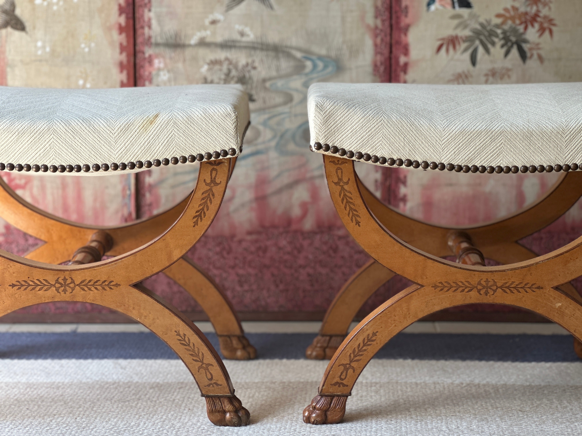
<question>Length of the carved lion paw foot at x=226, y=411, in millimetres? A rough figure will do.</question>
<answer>Around 60 millimetres</answer>
